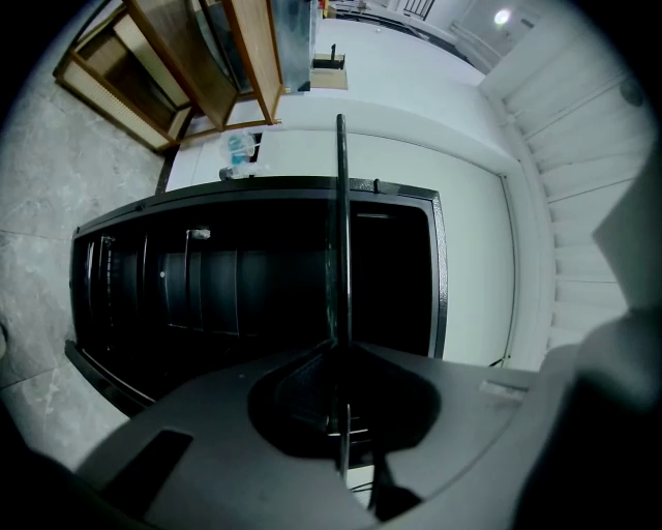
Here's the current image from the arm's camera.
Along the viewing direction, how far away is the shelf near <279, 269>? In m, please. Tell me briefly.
From the lens, the shelf near <279, 269> is about 0.460 metres away.
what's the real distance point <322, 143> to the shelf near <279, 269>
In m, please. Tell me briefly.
Going straight from point <322, 143> to the shelf near <279, 269> covers 0.760 metres.
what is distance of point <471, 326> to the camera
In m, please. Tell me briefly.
Looking through the camera, point <471, 326> is about 0.811 metres away.
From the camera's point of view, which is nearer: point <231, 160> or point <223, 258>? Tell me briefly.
Between point <231, 160> and point <223, 258>, the lens is nearest to point <223, 258>.
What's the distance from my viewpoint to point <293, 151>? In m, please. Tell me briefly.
Point <293, 151> is at a depth of 0.727 metres.
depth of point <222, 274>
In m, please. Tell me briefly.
Point <222, 274> appears at a camera distance of 0.440 metres.
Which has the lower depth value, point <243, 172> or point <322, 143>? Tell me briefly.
Between point <243, 172> and point <322, 143>, the one closer to the camera is point <243, 172>.
